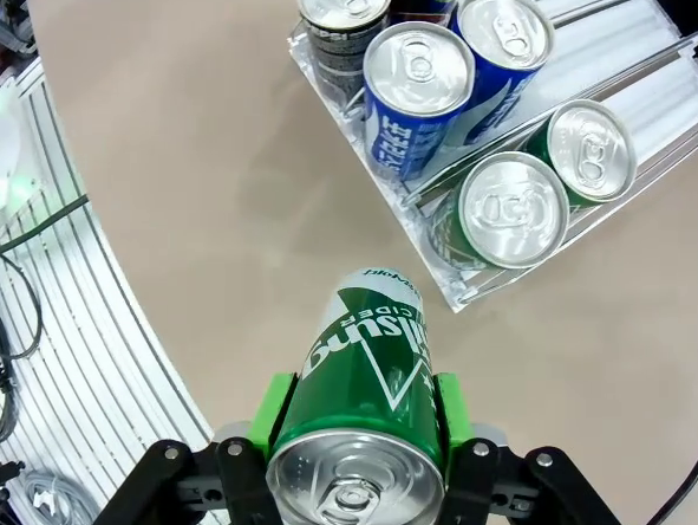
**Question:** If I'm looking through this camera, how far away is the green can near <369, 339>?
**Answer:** 131 mm

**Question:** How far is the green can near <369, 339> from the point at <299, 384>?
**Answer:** 26 mm

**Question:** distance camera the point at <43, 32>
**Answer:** 347 mm

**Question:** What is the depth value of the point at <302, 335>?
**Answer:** 324 mm

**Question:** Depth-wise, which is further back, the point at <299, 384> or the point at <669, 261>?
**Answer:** the point at <669, 261>

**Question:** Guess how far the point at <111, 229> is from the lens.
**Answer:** 335 mm

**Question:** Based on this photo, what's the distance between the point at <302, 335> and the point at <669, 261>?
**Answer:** 330 mm

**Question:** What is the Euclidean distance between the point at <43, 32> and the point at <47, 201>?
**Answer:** 231 mm

